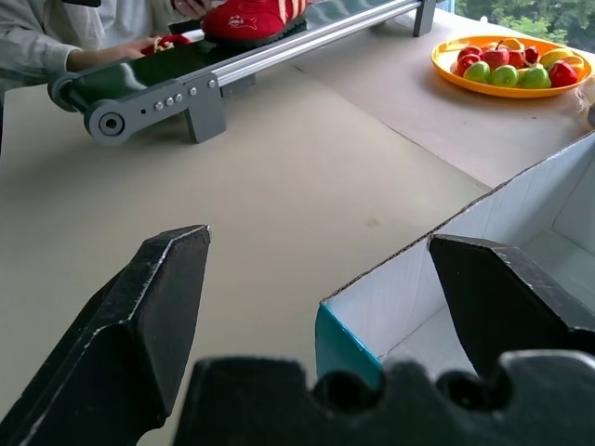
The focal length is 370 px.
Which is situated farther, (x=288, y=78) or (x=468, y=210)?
(x=288, y=78)

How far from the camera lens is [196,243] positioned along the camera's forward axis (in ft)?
0.295

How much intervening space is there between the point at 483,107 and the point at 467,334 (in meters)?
0.435

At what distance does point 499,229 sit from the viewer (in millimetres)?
220

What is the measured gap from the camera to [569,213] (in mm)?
270

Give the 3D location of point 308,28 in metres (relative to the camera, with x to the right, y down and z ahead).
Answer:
(0.020, -0.257, 0.483)

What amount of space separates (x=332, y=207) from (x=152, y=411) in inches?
10.19

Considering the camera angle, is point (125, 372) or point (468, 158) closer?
point (125, 372)

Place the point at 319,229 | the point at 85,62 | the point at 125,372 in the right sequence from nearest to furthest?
the point at 125,372 < the point at 319,229 < the point at 85,62

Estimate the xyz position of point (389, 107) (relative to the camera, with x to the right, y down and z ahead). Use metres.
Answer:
(0.117, -0.140, 0.446)

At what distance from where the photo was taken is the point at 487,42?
0.537 m

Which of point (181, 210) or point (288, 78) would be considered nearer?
point (181, 210)

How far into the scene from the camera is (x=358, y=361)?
0.115 meters

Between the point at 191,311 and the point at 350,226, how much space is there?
0.745ft

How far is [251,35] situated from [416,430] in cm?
46.0

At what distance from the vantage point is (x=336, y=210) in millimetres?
311

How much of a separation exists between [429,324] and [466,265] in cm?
15.8

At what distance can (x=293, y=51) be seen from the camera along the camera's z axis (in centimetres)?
45.7

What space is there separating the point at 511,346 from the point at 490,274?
0.014m

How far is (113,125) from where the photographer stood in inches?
13.12

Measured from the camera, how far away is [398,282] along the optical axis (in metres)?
0.160

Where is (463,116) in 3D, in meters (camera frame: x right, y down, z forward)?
(0.198, -0.123, 0.424)

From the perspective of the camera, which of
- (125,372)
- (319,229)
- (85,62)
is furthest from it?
(85,62)
